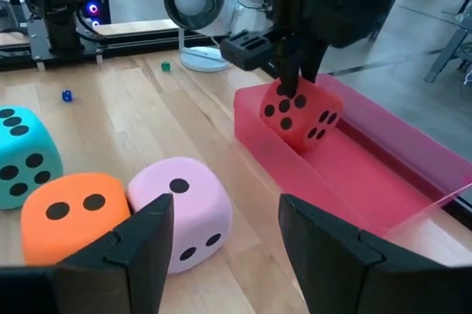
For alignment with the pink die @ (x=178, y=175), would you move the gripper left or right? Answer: left
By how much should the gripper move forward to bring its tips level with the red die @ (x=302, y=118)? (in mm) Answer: About 249 mm, forward only.
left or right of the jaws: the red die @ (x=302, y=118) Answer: Right, no doubt.
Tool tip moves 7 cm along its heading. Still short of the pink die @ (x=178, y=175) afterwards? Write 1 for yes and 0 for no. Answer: 1
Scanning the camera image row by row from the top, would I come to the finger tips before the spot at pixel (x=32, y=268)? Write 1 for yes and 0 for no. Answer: 1.
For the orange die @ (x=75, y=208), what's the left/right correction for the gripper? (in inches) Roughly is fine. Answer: About 4 in left, I think.
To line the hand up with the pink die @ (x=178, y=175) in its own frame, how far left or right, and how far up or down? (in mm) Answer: Move the gripper 33 mm left and 50 mm down.
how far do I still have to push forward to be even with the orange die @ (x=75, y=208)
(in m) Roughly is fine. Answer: That'd be 0.10 m.
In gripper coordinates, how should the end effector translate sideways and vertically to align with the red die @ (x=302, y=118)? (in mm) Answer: The alignment correction needed for the red die @ (x=302, y=118) in the gripper frame is 109 mm right and 23 mm down.
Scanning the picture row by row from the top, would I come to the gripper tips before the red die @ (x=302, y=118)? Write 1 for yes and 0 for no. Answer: 0.
